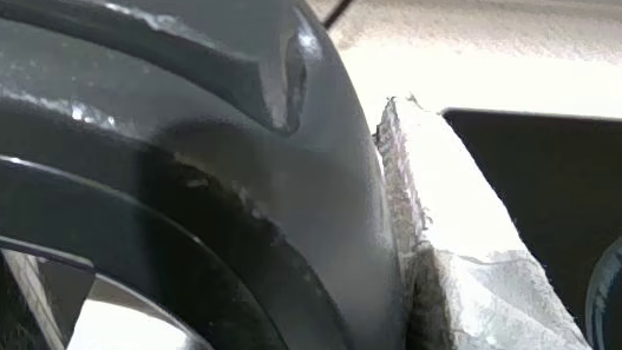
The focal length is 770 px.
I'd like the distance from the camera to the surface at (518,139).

0.526 m

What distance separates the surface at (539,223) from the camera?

0.485 m

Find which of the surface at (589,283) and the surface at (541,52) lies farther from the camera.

the surface at (541,52)

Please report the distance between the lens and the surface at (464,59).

0.549 m

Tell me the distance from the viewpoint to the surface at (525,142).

0.525 m

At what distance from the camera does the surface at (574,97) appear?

0.560 m

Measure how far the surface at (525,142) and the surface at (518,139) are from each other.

0.005 m

